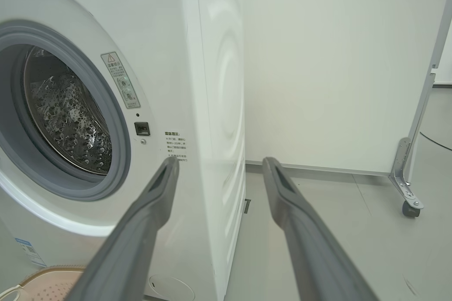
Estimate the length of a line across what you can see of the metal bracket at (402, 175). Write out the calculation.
Actual size ~ 24.3 cm
Edge pixels: (398, 147), (410, 215)
Size in pixels = sqrt((410 - 398)**2 + (215 - 147)**2) = 69 px
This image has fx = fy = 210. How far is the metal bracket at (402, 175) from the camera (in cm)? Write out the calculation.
Depth = focal length * actual size / size in pixels = 210 * 24.3 / 69 = 74.0 cm
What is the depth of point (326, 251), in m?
0.06
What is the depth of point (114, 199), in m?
0.40
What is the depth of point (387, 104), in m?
0.71
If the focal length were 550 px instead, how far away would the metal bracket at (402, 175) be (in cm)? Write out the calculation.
Depth = focal length * actual size / size in pixels = 550 * 24.3 / 69 = 193.7 cm
